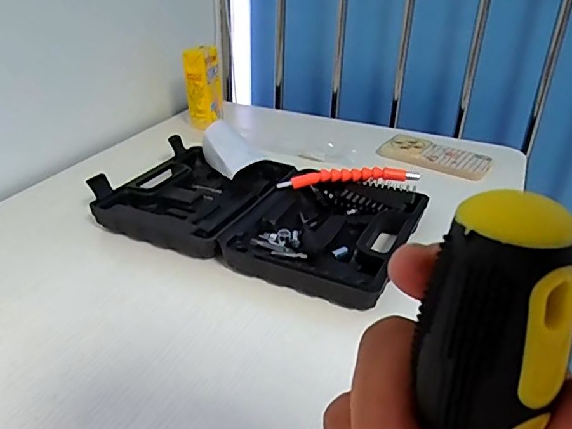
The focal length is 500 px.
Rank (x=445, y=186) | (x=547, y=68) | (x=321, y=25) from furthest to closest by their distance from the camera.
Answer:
(x=321, y=25)
(x=547, y=68)
(x=445, y=186)

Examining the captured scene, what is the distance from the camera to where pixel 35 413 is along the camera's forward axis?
0.364 meters

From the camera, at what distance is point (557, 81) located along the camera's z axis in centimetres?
103.2

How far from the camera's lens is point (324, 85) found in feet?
3.518

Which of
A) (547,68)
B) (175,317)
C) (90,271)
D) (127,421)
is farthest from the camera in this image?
(547,68)

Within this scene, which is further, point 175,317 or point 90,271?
point 90,271

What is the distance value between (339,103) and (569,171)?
23.55 inches

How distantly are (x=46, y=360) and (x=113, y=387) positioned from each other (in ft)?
0.226

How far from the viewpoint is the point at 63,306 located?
0.466m

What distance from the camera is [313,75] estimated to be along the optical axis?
1082mm

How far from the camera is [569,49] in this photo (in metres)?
0.953

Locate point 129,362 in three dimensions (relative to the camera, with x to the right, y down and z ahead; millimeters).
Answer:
(-125, 118, 403)

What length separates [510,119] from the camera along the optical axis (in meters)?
0.996

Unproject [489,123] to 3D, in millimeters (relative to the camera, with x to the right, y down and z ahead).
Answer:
(407, -182, 1009)

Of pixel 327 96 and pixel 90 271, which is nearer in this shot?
pixel 90 271

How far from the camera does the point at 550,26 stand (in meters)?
0.889

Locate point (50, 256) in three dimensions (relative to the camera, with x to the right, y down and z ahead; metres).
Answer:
(-0.254, 0.045, 0.543)

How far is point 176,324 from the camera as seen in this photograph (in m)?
0.441

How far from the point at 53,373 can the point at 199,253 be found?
17.6 cm

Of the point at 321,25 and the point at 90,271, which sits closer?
the point at 90,271

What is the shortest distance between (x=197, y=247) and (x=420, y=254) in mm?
421

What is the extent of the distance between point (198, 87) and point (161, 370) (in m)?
0.559

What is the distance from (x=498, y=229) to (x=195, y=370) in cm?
34.7
